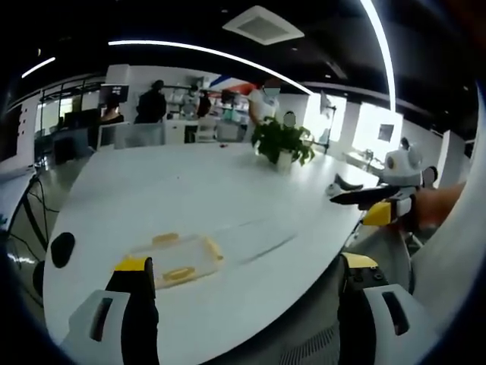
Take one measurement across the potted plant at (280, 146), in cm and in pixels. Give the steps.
Actual size ≈ 24.9 cm
Edge pixels: (268, 160), (297, 128)
Size in the image = sqrt((297 - 268)^2 + (160 - 128)^2) = 43 px
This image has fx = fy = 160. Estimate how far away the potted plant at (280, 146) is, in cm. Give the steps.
Depth = focal length * actual size / size in the image = 160 * 24.9 / 43 = 92.7 cm
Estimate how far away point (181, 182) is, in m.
0.582
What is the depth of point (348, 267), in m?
0.075
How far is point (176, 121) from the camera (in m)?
2.753
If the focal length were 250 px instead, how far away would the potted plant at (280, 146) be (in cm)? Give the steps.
Depth = focal length * actual size / size in the image = 250 * 24.9 / 43 = 144.8 cm
